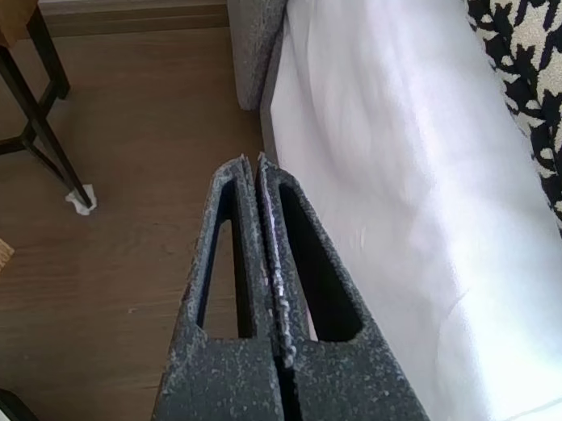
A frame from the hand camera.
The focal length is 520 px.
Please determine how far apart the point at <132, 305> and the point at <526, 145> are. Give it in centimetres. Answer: 64.3
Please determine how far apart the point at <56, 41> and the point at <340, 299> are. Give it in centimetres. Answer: 105.3
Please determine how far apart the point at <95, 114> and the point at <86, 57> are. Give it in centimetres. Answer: 14.3
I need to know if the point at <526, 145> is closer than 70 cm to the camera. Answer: yep
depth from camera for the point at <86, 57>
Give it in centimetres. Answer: 96.2
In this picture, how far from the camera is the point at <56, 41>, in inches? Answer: 38.0
